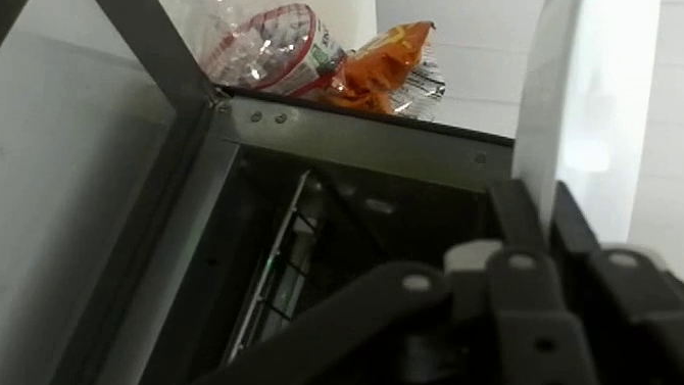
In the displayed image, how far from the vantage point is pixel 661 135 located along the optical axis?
100.0 cm

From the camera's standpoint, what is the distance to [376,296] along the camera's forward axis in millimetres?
117

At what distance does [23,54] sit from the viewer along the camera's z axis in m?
0.31

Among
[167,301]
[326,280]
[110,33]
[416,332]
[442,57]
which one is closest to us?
[416,332]

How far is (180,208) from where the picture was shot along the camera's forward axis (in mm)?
394

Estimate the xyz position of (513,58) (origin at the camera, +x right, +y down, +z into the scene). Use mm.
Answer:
(246, -193, 1053)

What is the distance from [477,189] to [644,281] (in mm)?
244

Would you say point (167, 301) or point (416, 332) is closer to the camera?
point (416, 332)

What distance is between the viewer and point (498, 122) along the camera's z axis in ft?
3.71

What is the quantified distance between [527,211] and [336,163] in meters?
0.24

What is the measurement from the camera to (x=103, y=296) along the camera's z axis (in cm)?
35.9

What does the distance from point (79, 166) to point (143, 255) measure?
0.178 ft

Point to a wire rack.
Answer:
(272, 271)

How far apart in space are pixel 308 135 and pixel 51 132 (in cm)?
12.4

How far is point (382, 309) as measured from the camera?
0.373 feet

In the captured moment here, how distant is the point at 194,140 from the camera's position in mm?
397

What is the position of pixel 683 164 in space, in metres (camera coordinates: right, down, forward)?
(0.473, -0.038, 1.007)

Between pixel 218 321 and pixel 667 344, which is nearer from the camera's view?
pixel 667 344
